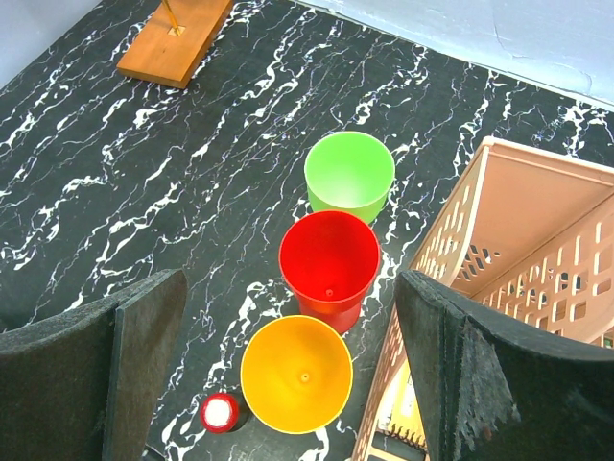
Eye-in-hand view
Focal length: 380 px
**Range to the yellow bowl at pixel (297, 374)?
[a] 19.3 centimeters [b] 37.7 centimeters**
b

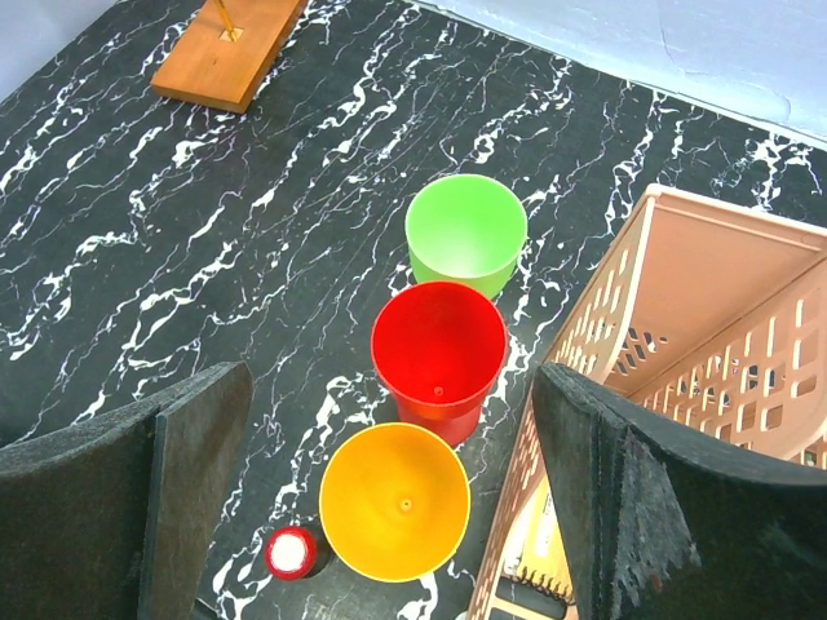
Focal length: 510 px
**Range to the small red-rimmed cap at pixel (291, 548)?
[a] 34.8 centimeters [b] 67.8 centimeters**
a

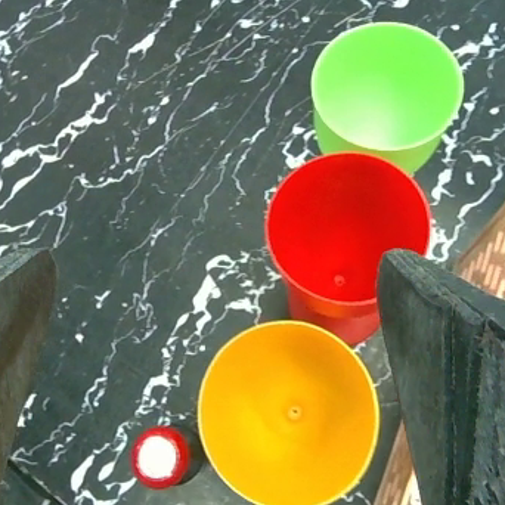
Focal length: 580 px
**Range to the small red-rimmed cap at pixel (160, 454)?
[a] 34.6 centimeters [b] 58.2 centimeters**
a

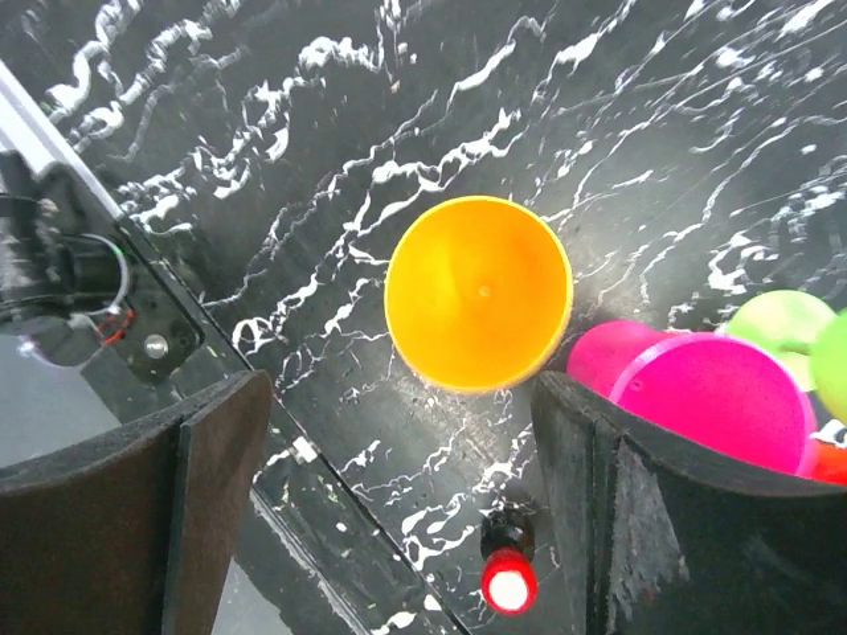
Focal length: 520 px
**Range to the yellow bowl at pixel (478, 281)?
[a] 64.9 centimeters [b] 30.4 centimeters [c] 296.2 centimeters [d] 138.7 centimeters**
b

